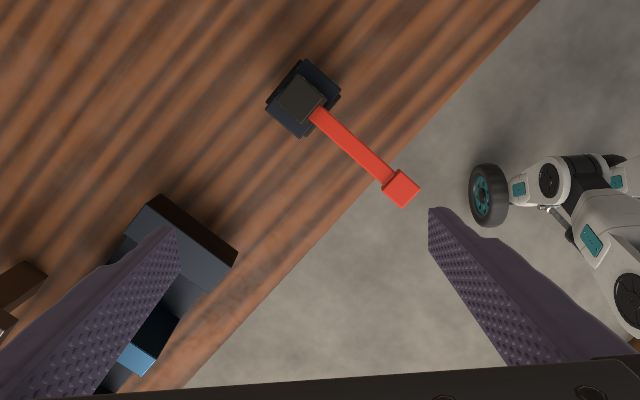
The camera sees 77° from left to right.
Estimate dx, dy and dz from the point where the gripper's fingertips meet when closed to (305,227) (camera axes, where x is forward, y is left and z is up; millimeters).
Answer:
(366, 12, -19)

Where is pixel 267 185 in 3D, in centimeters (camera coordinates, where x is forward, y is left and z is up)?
(55.5, 7.3, 2.0)

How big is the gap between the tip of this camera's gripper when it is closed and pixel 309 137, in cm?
34.6

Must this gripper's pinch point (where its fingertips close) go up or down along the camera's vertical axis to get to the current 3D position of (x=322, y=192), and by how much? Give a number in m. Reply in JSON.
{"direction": "up", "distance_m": 0.030}

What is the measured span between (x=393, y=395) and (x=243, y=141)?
1.627 ft

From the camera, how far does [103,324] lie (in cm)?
13.3

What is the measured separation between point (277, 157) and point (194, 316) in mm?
279

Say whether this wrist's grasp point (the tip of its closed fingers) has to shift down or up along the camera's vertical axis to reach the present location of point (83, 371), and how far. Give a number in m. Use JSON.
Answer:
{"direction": "down", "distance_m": 0.032}

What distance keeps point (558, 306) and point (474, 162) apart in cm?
136.5

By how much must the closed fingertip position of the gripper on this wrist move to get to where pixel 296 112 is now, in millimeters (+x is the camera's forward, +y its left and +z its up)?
(186, 14, 106)

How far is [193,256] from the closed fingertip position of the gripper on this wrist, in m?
0.33

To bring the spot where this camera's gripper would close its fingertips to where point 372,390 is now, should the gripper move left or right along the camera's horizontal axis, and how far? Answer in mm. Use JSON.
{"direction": "right", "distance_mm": 18}

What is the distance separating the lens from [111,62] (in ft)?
1.67

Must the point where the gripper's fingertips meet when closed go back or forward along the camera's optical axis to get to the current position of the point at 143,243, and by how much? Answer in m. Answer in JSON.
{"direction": "back", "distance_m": 0.025}

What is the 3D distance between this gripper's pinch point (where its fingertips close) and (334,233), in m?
1.25

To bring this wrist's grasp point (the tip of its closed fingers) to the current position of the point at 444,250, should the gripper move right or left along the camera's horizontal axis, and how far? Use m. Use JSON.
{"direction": "right", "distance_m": 0.064}

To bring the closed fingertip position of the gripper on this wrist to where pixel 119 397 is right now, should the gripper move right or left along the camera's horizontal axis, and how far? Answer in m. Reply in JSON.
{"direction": "left", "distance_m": 0.028}

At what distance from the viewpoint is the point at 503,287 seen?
12.3 cm

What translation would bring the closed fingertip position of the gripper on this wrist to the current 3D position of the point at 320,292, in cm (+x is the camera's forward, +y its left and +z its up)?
(130.8, -1.1, -33.0)

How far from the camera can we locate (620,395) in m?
0.07
